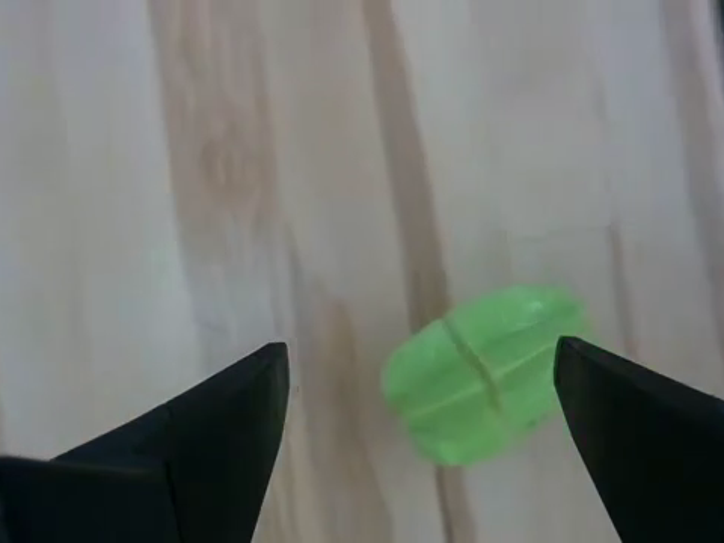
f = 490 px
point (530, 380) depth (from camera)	15.8 cm
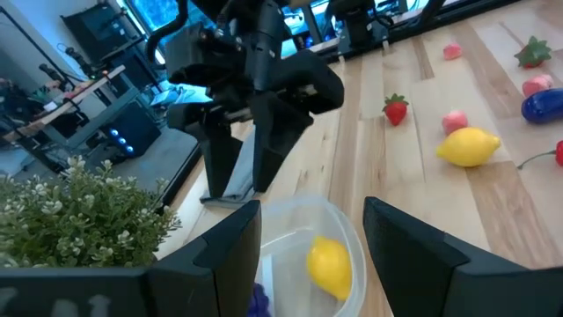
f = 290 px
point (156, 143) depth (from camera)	334.6 cm
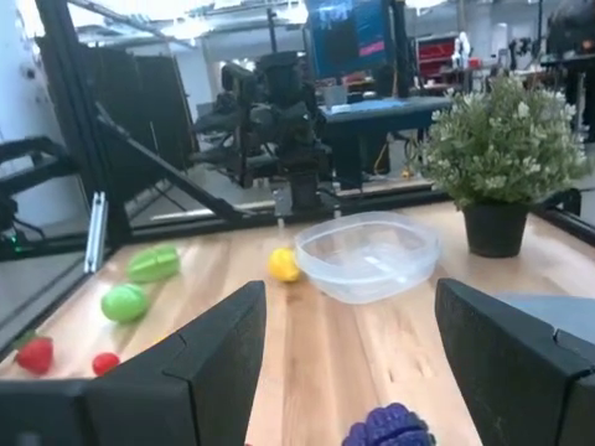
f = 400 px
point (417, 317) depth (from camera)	41.8 cm
